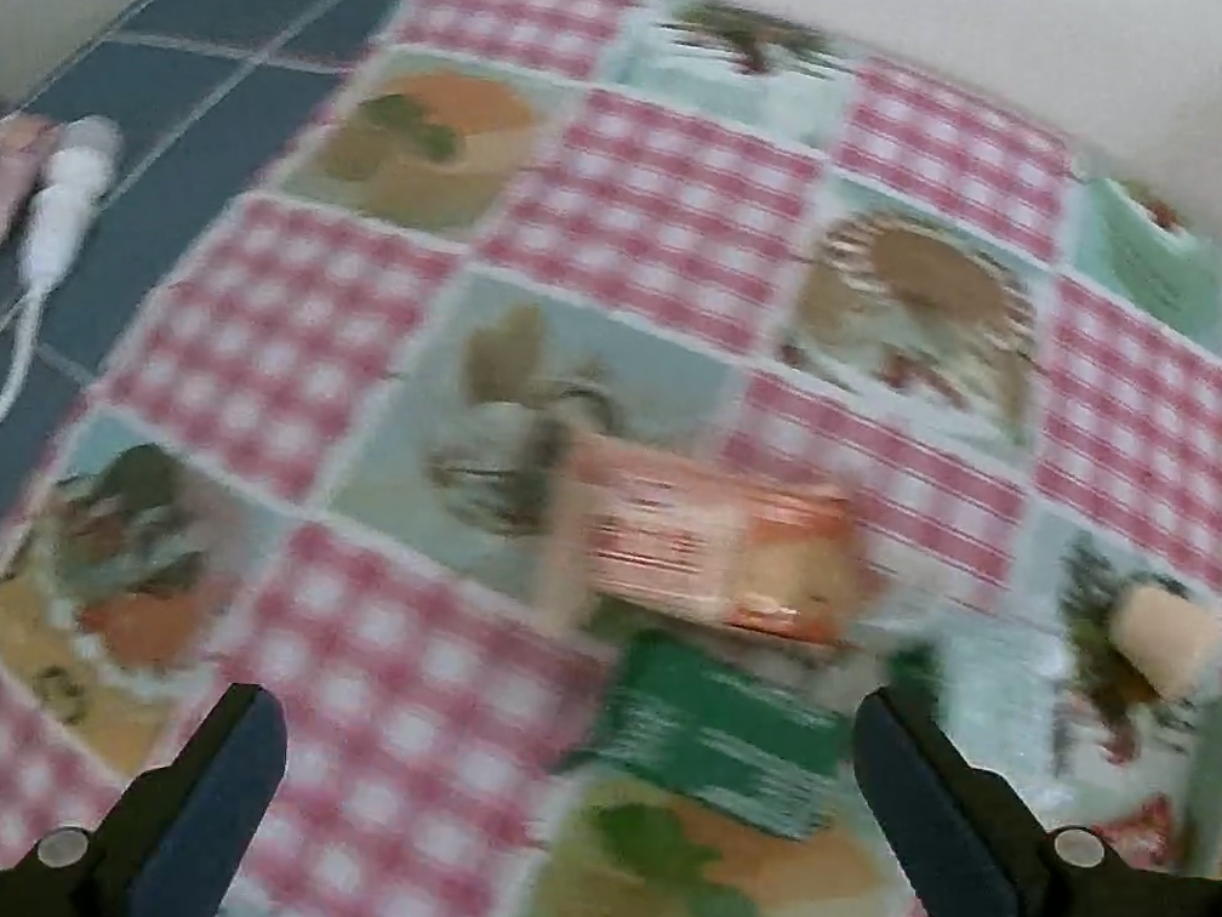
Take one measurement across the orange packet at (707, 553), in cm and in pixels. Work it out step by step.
Actual span ≈ 4.9 cm
Edges: (700, 626), (717, 462)
Apparent span = √((717 − 700)² + (626 − 462)²) = 165 px
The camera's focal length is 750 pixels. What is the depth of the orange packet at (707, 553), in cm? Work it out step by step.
Distance = focal length × actual span ÷ apparent span = 750 × 4.9 ÷ 165 = 22.3 cm
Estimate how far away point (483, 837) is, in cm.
21.4
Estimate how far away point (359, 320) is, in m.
0.292
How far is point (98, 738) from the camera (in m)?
0.225
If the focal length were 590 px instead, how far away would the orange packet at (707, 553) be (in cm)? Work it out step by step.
Distance = focal length × actual span ÷ apparent span = 590 × 4.9 ÷ 165 = 17.5 cm
